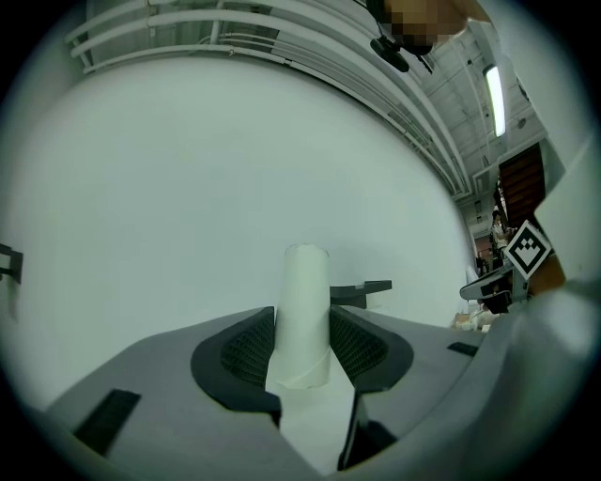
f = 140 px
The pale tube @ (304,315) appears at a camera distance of 9.1 centimetres.
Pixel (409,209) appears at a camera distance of 67.1 centimetres.
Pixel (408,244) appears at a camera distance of 55.6 centimetres.
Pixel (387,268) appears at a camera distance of 44.7 centimetres.
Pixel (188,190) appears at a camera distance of 24.7 centimetres.
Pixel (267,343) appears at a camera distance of 7.9 centimetres.
